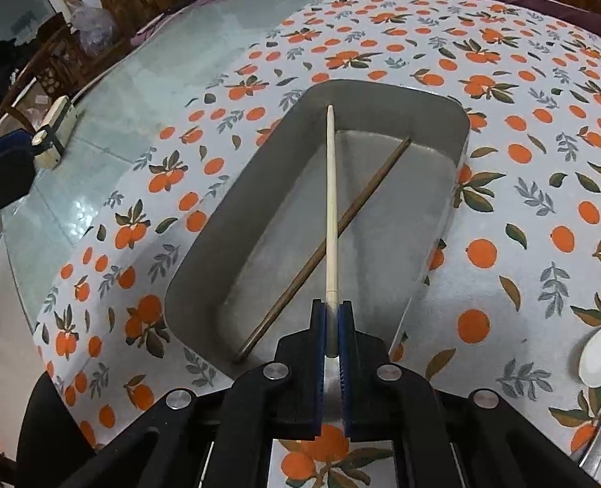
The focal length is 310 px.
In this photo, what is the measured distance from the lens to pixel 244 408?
0.220 ft

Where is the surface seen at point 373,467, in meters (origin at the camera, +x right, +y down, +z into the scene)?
(0.037, 0.127, 0.138)

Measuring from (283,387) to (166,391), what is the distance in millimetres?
165

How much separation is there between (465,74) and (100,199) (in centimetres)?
45.3

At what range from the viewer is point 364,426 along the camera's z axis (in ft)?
0.216

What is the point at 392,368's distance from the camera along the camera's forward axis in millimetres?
79

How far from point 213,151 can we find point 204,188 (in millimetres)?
48

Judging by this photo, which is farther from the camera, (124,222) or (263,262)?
(124,222)

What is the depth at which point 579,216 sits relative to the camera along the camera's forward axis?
0.529 ft

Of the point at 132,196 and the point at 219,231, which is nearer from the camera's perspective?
the point at 219,231

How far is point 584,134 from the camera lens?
0.612 ft

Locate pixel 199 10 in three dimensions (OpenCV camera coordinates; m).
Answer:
(-0.306, -0.652, 0.663)

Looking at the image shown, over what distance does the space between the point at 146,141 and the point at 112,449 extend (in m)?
0.396

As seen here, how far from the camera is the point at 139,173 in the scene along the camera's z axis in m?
0.320

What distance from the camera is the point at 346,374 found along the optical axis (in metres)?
0.081

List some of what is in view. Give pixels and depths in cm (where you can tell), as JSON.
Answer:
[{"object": "dark chopstick", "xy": [307, 269], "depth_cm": 20.5}, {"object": "metal tray", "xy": [454, 162]}, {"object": "pale chopstick", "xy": [331, 202]}]

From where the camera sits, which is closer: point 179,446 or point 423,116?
point 179,446

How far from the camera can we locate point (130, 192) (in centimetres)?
30.8
